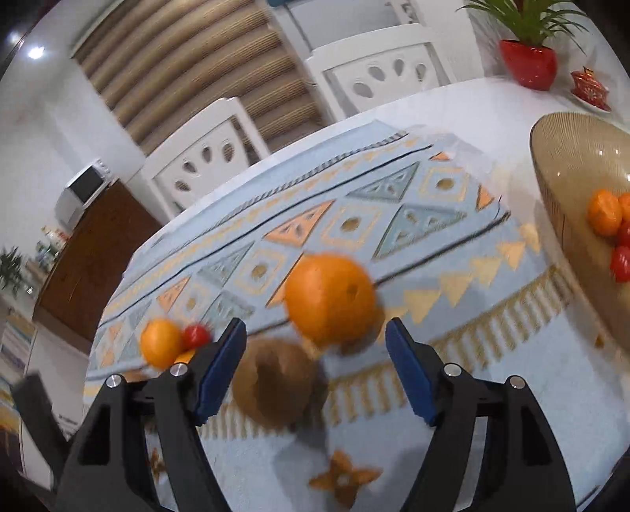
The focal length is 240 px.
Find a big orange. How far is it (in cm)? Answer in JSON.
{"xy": [329, 292], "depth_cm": 13.5}
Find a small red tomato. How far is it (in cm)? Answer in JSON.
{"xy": [195, 336], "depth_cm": 19.9}
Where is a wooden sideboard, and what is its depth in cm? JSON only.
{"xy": [117, 225], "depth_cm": 122.0}
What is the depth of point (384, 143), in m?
0.291
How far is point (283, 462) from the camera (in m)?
0.119
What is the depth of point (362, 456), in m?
0.106
